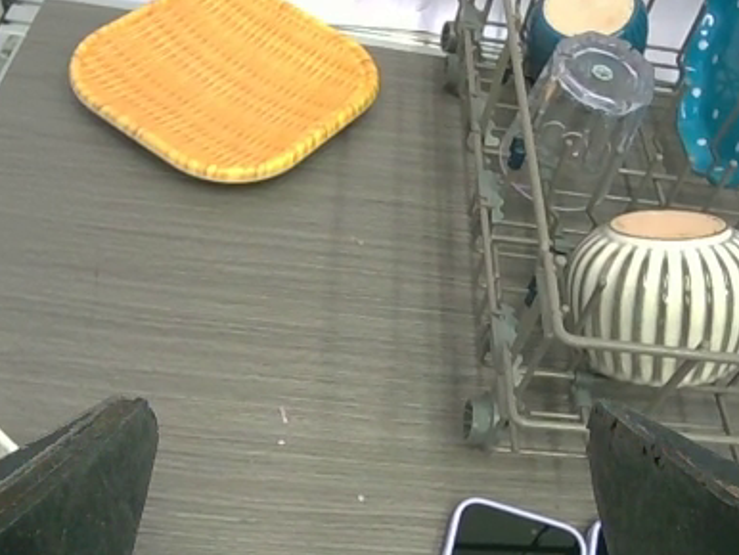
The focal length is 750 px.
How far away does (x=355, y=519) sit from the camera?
1.310 feet

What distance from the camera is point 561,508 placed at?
1.370 ft

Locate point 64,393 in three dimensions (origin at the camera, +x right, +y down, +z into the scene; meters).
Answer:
(-0.173, 0.066, 0.425)

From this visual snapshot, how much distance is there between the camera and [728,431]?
1.417 feet

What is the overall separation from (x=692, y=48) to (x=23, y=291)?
528mm

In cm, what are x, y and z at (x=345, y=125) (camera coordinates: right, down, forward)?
(-1.8, -11.2, 56.9)

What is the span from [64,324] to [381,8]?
40.9cm

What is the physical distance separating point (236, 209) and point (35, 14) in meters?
0.270

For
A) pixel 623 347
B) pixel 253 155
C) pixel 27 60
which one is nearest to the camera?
pixel 623 347

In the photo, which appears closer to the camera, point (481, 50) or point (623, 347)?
point (623, 347)

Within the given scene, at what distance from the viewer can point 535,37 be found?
54.4 centimetres

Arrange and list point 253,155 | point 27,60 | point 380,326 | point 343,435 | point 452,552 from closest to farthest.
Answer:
point 452,552
point 343,435
point 380,326
point 253,155
point 27,60

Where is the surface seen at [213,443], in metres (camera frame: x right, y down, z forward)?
(-0.087, 0.093, 0.417)

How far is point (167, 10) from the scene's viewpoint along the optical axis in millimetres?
620

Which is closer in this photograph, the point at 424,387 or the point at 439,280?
the point at 424,387

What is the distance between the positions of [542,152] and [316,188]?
162 millimetres

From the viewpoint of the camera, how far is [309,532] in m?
0.392

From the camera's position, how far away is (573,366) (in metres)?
0.421

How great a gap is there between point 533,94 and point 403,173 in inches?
4.90

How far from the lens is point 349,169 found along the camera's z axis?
0.565 meters

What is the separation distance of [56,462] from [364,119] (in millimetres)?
519

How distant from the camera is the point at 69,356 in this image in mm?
439

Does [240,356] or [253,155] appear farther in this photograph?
[253,155]
